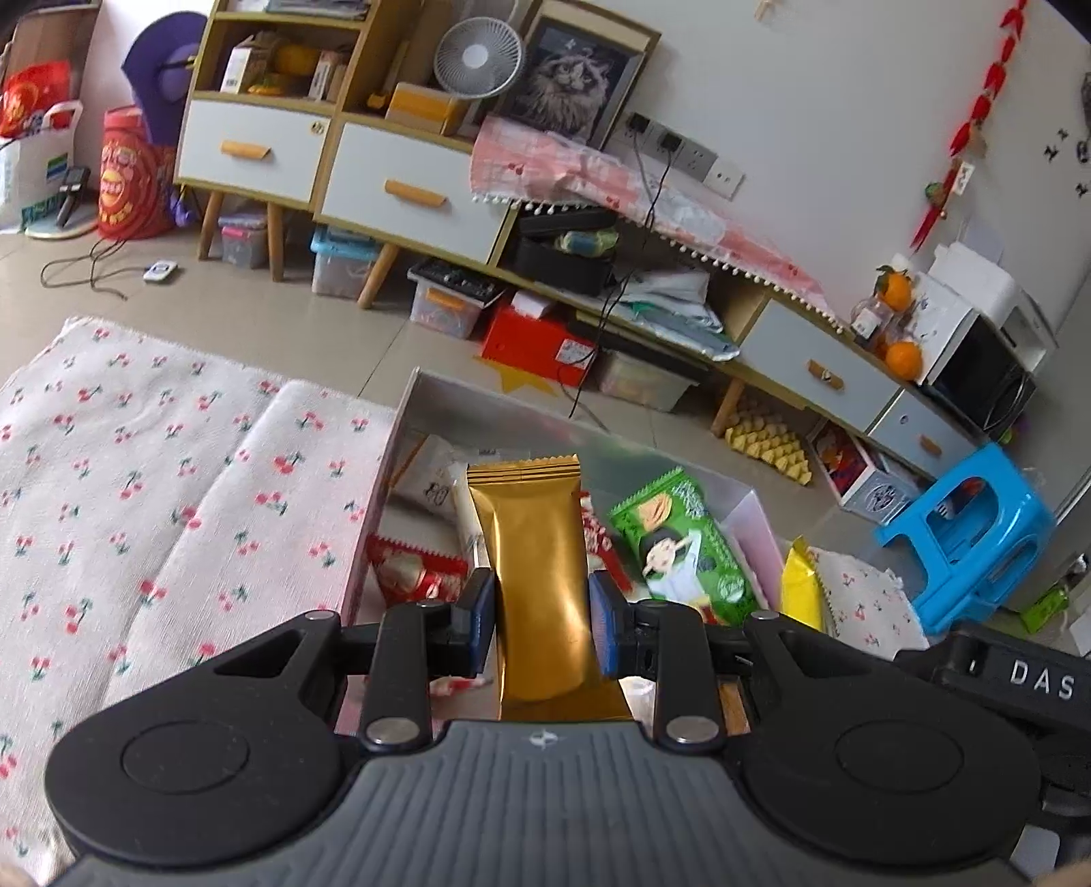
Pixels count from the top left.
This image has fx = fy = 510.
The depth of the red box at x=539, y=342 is 1.01 m.
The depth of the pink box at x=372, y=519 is 0.20 m.
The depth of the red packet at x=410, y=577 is 0.20 m.
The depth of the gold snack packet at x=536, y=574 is 0.15 m.
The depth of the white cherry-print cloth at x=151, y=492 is 0.20 m.
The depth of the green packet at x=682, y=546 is 0.26 m.
